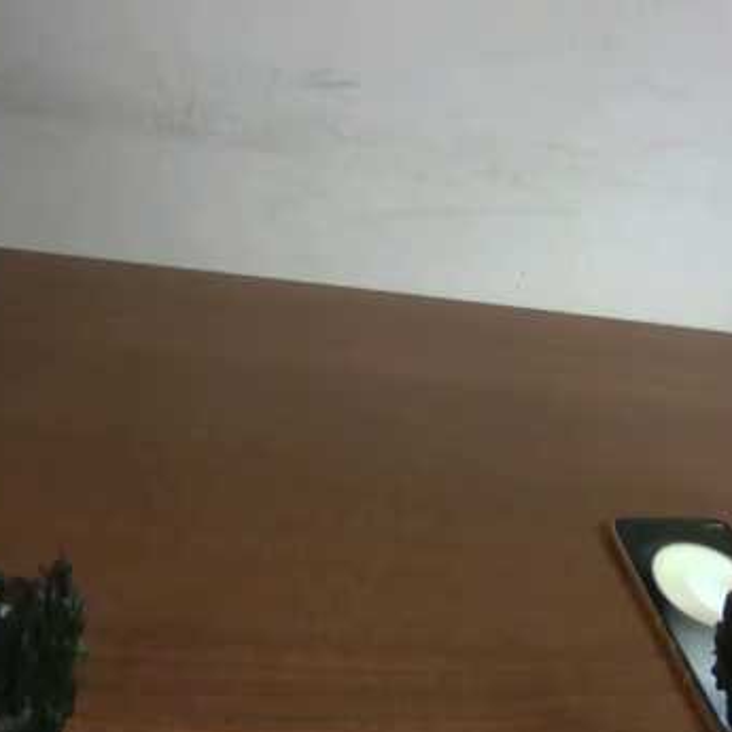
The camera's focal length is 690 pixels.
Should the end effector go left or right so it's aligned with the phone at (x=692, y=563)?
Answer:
right
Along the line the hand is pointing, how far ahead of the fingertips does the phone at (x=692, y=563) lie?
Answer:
approx. 0.212 m
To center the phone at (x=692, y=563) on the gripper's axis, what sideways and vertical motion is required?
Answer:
0.147 m right / 0.171 m down
